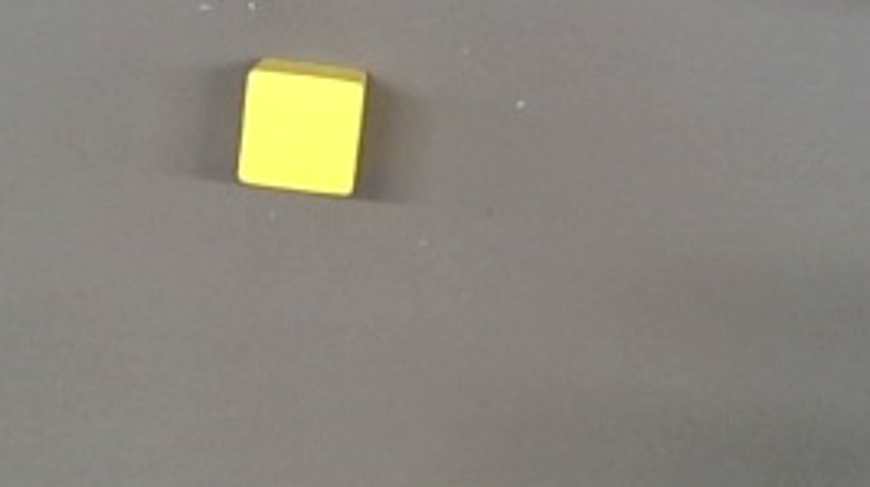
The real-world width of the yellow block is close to 5.0 centimeters.
